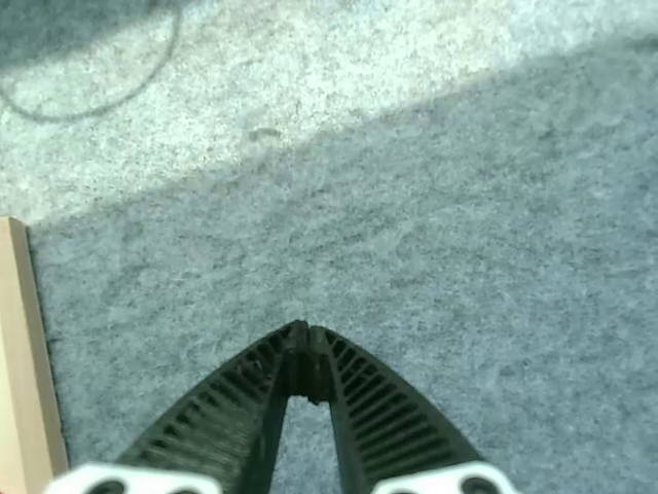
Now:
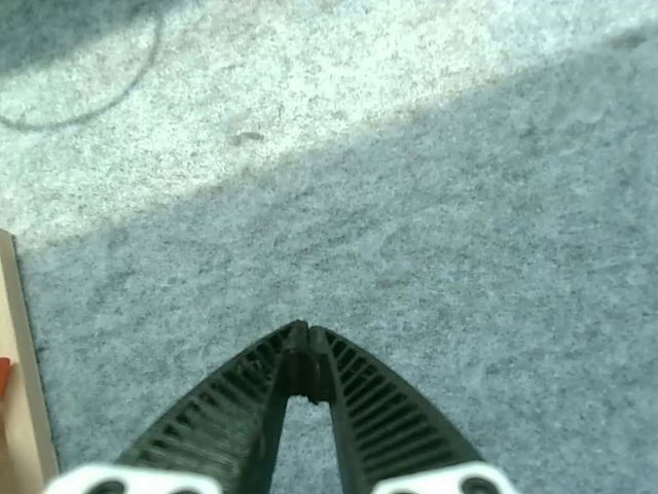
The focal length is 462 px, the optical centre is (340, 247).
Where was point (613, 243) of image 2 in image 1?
[631, 247]
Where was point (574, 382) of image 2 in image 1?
[589, 386]
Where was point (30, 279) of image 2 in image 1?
[44, 270]
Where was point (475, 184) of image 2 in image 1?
[492, 185]
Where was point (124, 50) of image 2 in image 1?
[142, 44]
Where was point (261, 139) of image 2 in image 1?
[278, 135]
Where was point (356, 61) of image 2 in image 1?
[374, 59]
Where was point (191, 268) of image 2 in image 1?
[206, 263]
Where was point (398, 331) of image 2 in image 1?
[412, 331]
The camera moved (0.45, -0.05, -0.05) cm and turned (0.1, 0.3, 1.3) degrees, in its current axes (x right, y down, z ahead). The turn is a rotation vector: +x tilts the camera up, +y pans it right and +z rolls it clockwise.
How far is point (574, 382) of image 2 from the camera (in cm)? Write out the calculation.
Same point in image 1: (589, 386)
Lens distortion: small
With the camera's turn undone = (589, 386) rotated by (-0.1, -0.3, -1.3) degrees = (589, 381)
Parallax in x = 589 - 574 = 15 px
Pixels from centre = 589 - 340 = 249 px
Depth = (focal length × move right - pixels from centre × move ahead) / parallax = (462 × 0.45 - 249 × (-0.05)) / 15 = (207.9 - (-12.45)) / 15 = 220.35 / 15 = 14.7 cm
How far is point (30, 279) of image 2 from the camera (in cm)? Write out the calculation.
Same point in image 1: (44, 270)
Lens distortion: small
With the camera's turn undone = (44, 270) rotated by (-0.1, -0.3, -1.3) degrees = (41, 278)
Parallax in x = 41 - 30 = 11 px
Pixels from centre = 41 - 340 = -299 px
Depth = (focal length × move right - pixels from centre × move ahead) / parallax = (462 × 0.45 - (-299) × (-0.05)) / 11 = (207.9 - 14.95) / 11 = 192.95 / 11 = 17.5 cm
